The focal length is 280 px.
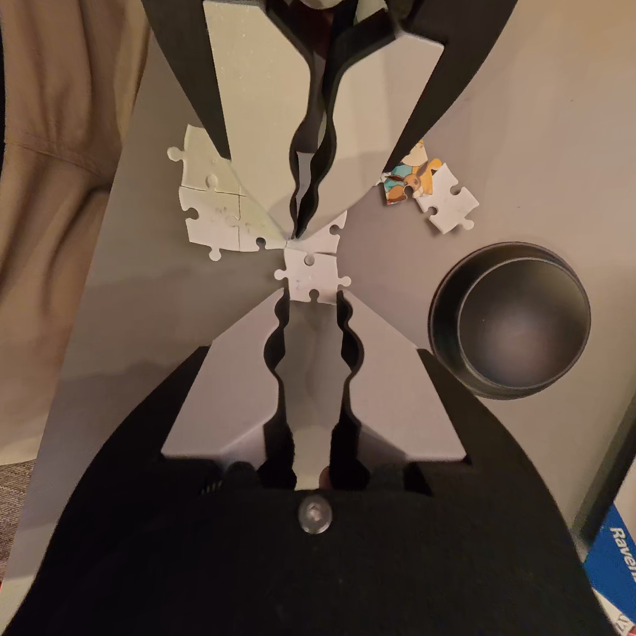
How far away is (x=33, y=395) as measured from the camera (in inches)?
7.52

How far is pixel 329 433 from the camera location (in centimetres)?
17.0

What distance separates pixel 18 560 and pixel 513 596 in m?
0.272

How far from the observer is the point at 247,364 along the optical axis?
87 millimetres

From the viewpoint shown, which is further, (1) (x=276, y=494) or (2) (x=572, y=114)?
(2) (x=572, y=114)

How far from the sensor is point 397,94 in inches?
3.46

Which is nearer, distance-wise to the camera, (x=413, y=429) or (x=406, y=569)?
(x=406, y=569)

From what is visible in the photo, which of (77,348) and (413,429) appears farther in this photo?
(77,348)

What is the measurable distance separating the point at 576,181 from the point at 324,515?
0.693 ft

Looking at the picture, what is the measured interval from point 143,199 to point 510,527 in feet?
0.641

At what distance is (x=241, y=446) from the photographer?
0.065 meters

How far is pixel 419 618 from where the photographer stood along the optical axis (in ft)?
0.127

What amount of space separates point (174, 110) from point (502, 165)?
0.180 meters

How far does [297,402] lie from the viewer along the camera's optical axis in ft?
0.549

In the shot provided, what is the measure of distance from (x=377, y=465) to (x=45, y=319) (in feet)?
0.760

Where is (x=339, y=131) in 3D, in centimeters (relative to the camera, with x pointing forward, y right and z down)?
(9.6, 0.7, -6.3)

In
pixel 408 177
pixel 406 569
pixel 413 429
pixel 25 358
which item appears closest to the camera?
pixel 406 569

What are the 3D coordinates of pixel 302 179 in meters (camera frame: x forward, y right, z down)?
(0.154, -0.008, -0.075)

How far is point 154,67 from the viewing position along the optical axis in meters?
0.148

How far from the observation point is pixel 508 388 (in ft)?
0.515

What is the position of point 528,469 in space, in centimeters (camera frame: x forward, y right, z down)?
(6.1, 4.5, 3.3)

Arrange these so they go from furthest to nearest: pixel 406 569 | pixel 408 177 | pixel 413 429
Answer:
pixel 408 177 → pixel 413 429 → pixel 406 569

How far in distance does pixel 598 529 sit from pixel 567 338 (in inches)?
5.15
